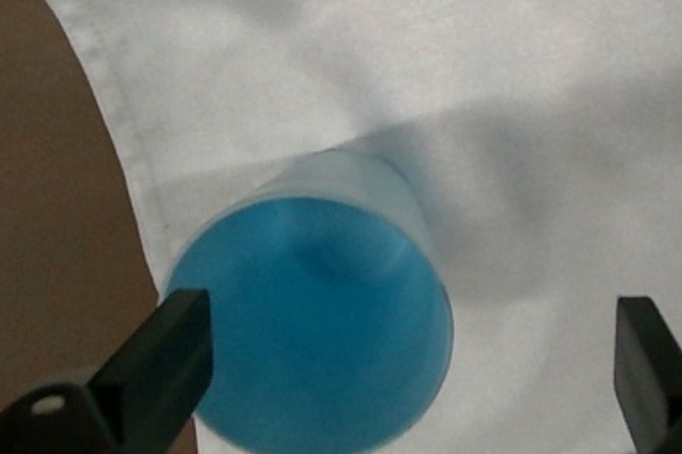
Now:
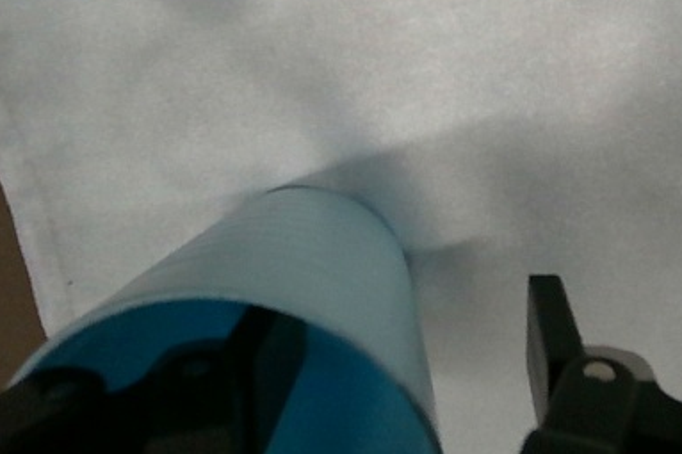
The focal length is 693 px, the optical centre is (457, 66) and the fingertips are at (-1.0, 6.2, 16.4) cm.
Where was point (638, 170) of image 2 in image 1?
[586, 132]
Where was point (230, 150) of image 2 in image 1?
[287, 123]
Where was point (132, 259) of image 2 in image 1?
[213, 207]
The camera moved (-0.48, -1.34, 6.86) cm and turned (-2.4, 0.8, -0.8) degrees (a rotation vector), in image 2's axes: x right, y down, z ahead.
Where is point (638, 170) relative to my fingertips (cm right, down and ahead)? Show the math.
Match in image 1: (586, 132)
Lens distortion: small
Without the rotation = (586, 132) rotated by (2.4, -0.8, 0.8) degrees = (575, 104)
Shift in y = 104 - 170 = -66 px
Pixels from centre = 104 - 66 = 38 px
Depth = (focal length * move down - pixels from centre * move ahead) / shift = (693 * (-1.34) - 38 * 6.86) / (-66) = (-928.62 - 260.68) / (-66) = -1189.3 / (-66) = 18.0 cm
Right of the camera = (x - centre x) * depth / focal length = (638 - 457) * 18.0 / 693 = 4.7 cm
Down from the camera = (y - centre y) * depth / focal length = (170 - 66) * 18.0 / 693 = 2.7 cm
Offset = (right, down, depth) - fingertips = (4.7, 2.7, 18.0) - (-1.0, 6.2, 16.4) = (5.7, -3.5, 1.6) cm
Would closing now pinch that exact spot? no
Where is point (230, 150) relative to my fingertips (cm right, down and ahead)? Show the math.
Match in image 1: (287, 123)
Lens distortion: small
Without the rotation = (287, 123) rotated by (2.4, -0.8, 0.8) degrees = (277, 92)
Shift in y = 92 - 150 = -58 px
Pixels from centre = 92 - 66 = 26 px
Depth = (focal length * move down - pixels from centre * move ahead) / shift = (693 * (-1.34) - 26 * 6.86) / (-58) = (-928.62 - 178.36) / (-58) = -1106.98 / (-58) = 19.1 cm
Right of the camera = (x - centre x) * depth / focal length = (230 - 457) * 19.1 / 693 = -6.3 cm
Down from the camera = (y - centre y) * depth / focal length = (150 - 66) * 19.1 / 693 = 2.3 cm
Offset = (right, down, depth) - fingertips = (-6.3, 2.3, 19.1) - (-1.0, 6.2, 16.4) = (-5.3, -3.9, 2.7) cm
Would closing now pinch that exact spot? no
